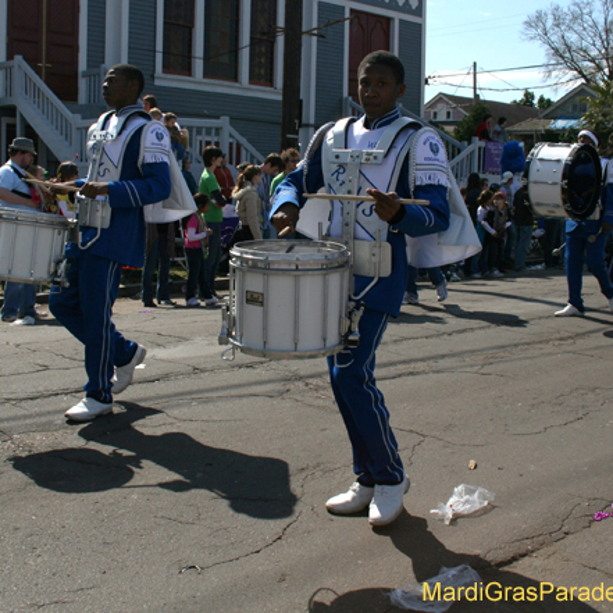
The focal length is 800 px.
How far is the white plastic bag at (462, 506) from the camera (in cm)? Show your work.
Endpoints: (432, 514), (487, 489)
Physical span ~ 30.0 cm
Apparent span = sqrt((487 - 432)**2 + (514 - 489)**2) = 60 px
Distance = focal length * physical span / apparent span = 800 * 30.0 / 60 = 400.0 cm
